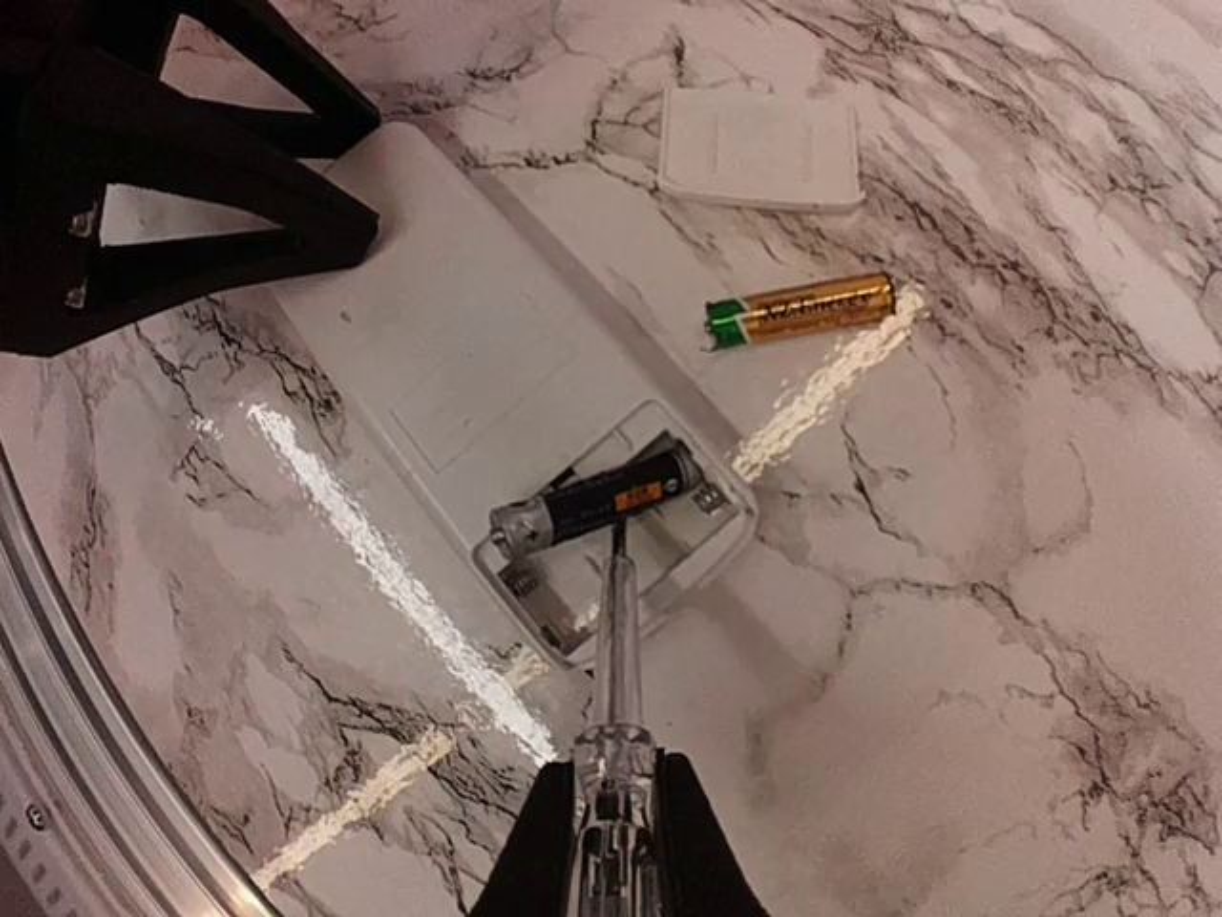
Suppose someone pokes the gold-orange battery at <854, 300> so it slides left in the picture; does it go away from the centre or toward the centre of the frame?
Toward the centre.
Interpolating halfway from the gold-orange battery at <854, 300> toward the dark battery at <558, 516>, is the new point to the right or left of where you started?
Left.
